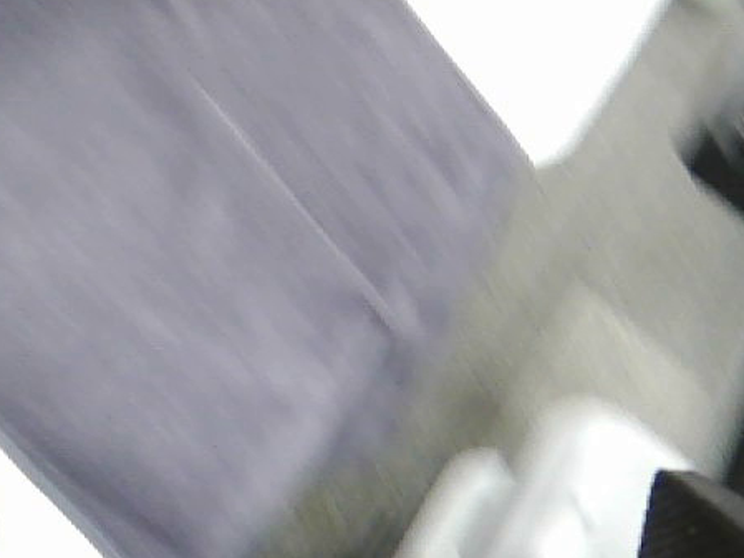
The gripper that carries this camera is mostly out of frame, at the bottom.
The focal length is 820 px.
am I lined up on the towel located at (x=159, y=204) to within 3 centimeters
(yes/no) No
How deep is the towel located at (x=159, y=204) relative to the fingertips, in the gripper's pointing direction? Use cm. 27.9 centimeters
